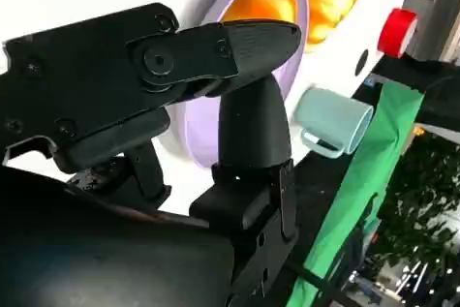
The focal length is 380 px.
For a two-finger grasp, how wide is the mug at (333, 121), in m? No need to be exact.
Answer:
0.11 meters
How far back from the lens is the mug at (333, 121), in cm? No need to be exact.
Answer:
55 centimeters
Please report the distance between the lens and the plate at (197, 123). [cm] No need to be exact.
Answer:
35 centimeters
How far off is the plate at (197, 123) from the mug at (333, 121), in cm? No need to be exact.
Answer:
27 centimeters
